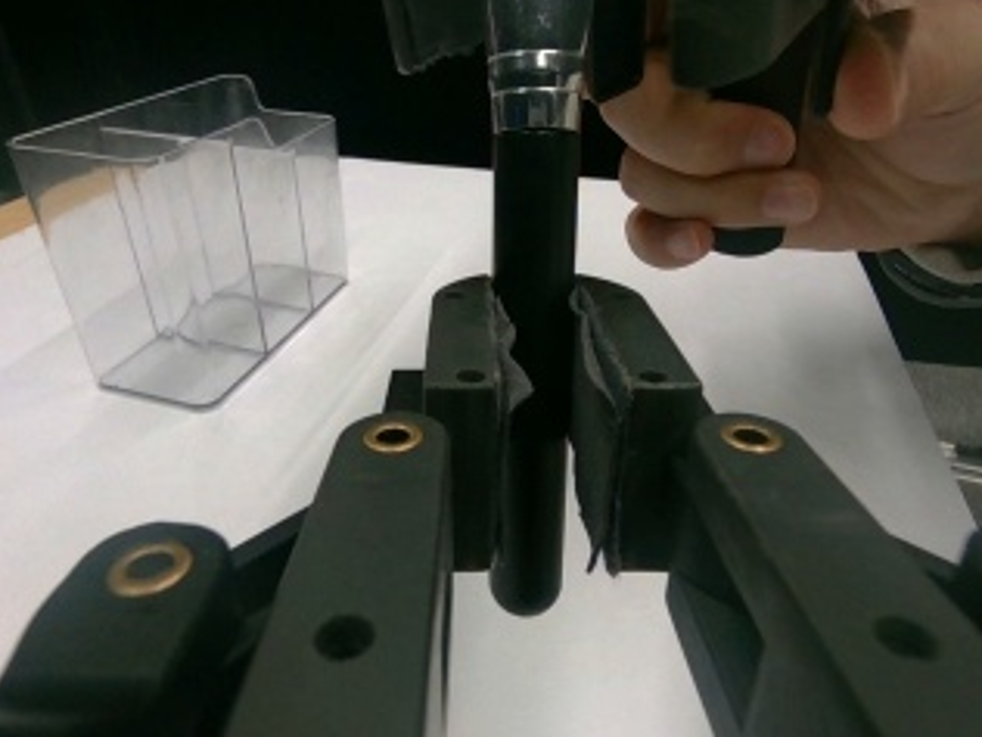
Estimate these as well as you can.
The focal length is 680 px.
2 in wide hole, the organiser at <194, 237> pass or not no
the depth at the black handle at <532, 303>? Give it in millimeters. About 96 mm.
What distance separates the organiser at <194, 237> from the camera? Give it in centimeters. Depth: 24.3 cm.
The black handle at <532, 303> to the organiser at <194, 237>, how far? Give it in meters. approx 0.188 m
